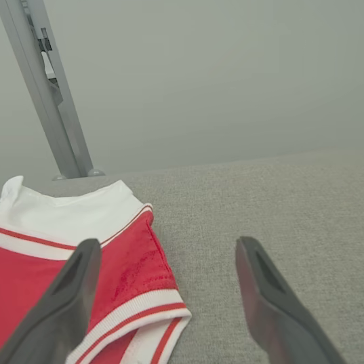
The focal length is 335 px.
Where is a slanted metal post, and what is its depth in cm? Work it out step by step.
Location: (36, 64)
Endpoints: (20, 68), (59, 55)
Size in pixels = √((59 − 20)² + (68 − 55)²) = 41 px
True size ≈ 7.3 cm
Distance = focal length × true size ÷ size in pixels = 335 × 7.3 ÷ 41 = 59.6 cm
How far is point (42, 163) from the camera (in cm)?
68.1
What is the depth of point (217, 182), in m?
0.326
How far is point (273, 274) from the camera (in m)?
0.088
